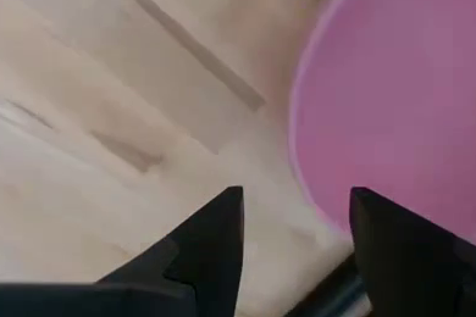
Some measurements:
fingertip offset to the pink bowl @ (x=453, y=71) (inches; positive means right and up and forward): 3.6, 0.6, 4.3
